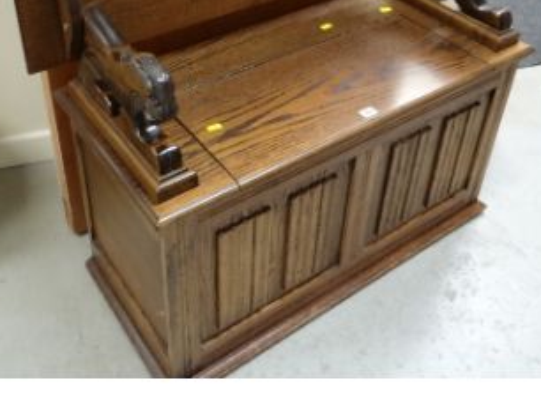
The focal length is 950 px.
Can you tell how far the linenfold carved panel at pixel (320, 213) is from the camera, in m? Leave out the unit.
1.999
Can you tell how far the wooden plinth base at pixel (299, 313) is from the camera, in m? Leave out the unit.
2.130
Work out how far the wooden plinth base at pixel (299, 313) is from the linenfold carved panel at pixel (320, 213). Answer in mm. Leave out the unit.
280
